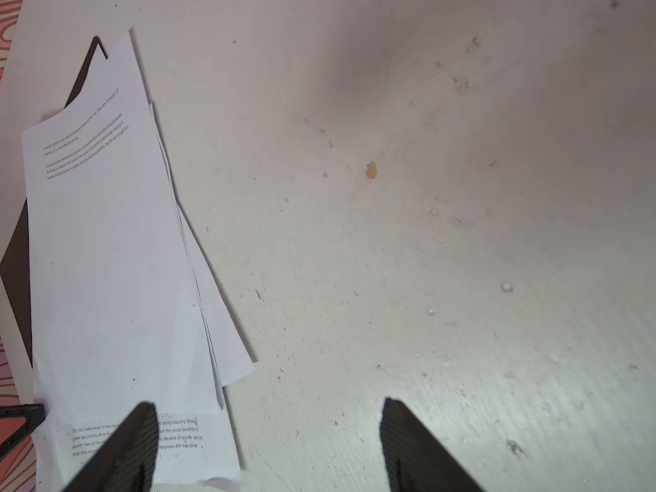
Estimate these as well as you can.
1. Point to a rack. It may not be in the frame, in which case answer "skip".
skip
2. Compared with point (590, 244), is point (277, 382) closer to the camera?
no
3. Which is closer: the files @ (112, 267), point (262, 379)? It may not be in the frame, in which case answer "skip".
point (262, 379)
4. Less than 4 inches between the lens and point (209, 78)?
no
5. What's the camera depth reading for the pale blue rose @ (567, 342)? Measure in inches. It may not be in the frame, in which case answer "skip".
skip
